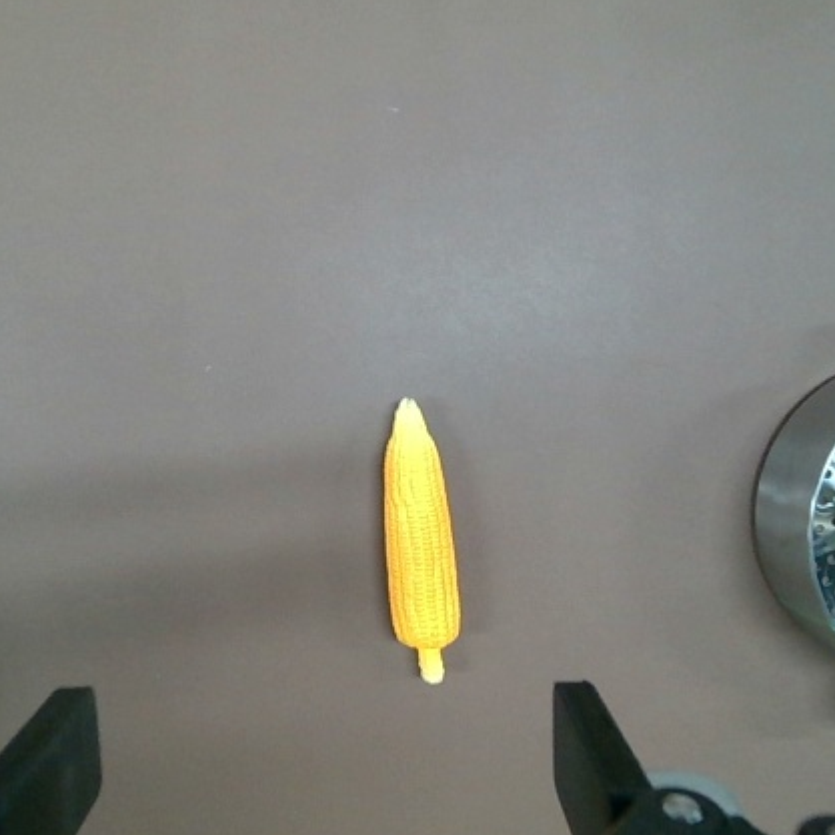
Tell me the distance from the viewpoint to the corn.
Options: 21.5in | 39.8in | 73.8in | 136.7in
Answer: 21.5in
What lateral offset separates the corn from the gripper's fingertips?
Options: right by 1.6in | left by 1.6in
Answer: right by 1.6in
